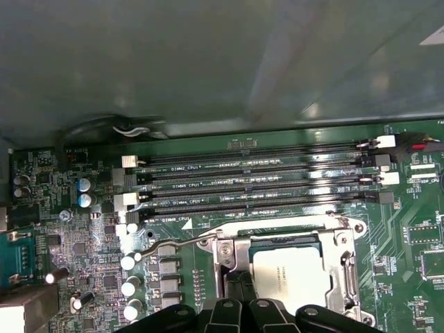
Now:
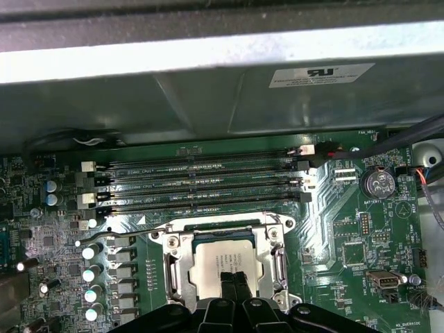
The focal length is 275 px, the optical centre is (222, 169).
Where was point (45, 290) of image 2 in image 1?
[78, 306]
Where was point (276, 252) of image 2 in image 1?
[346, 262]
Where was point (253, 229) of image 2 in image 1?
[320, 234]
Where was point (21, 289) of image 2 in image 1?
[49, 304]
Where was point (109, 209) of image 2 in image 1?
[150, 212]
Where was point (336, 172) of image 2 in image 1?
[412, 168]
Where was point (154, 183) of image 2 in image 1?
[202, 181]
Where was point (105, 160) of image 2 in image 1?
[144, 155]
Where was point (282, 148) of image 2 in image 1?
[350, 141]
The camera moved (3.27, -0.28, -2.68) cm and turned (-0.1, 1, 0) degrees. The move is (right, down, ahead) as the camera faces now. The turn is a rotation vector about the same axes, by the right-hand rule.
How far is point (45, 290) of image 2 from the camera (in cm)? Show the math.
Match in image 1: (78, 306)
Lens distortion: small
With the camera's turn undone = (78, 306) rotated by (0.1, -1, 0) degrees = (72, 307)
Parallax in x = 72 - 45 = 27 px
Pixels from centre = 72 - 222 = -150 px
Depth = (focal length * move right - pixels from centre * move ahead) / parallax = (275 * 3.27 - (-150) * (-2.68)) / 27 = (899.25 - 402) / 27 = 497.25 / 27 = 18.4 cm
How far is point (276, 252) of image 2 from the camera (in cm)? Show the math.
Match in image 1: (346, 262)
Lens distortion: small
With the camera's turn undone = (346, 262) rotated by (0.1, -1, 0) degrees = (340, 261)
Parallax in x = 340 - 276 = 64 px
Pixels from centre = 340 - 222 = 118 px
Depth = (focal length * move right - pixels from centre * move ahead) / parallax = (275 * 3.27 - 118 * (-2.68)) / 64 = (899.25 - (-316.24)) / 64 = 1215.49 / 64 = 19.0 cm
